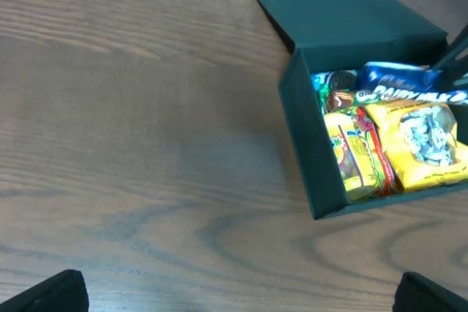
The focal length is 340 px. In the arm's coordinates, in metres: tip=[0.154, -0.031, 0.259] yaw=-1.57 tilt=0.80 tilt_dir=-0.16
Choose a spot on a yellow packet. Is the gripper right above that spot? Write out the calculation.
Yellow packet: pixel (434, 160)
Spot straight below the gripper: (192, 284)
Gap right in the picture ≈ 0.255 m
Gap up in the picture ≈ 0.132 m
Picture right, in the arm's axes = (cos(yaw), sin(yaw)) = (cos(-1.57), sin(-1.57)) = (0.001, -1.000)
Picture up, in the arm's axes = (-sin(yaw), cos(yaw)) = (1.000, 0.001)
Move = gap right × picture right + gap up × picture up = 0.255 × (0.001, -1.000) + 0.132 × (1.000, 0.001) = (0.132, -0.255) m
Goal = tip + move = (0.154, -0.031) + (0.132, -0.255) = (0.286, -0.286) m
Distance to move = √(0.132² + (-0.255)²) = 0.287 m
Lined up (within 0.02 m)? 0.287 ≥ 0.02, so no
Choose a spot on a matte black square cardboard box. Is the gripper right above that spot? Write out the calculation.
Matte black square cardboard box: pixel (344, 26)
Spot straight below the gripper: (192, 284)
Gap right in the picture ≈ 0.166 m
Gap up in the picture ≈ 0.302 m
Picture right, in the arm's axes = (cos(yaw), sin(yaw)) = (cos(-1.57), sin(-1.57)) = (0.001, -1.000)
Picture up, in the arm's axes = (-sin(yaw), cos(yaw)) = (1.000, 0.001)
Move = gap right × picture right + gap up × picture up = 0.166 × (0.001, -1.000) + 0.302 × (1.000, 0.001) = (0.302, -0.166) m
Goal = tip + move = (0.154, -0.031) + (0.302, -0.166) = (0.456, -0.197) m
Distance to move = √(0.302² + (-0.166)²) = 0.345 m
Lined up (within 0.02 m)? 0.345 ≥ 0.02, so no
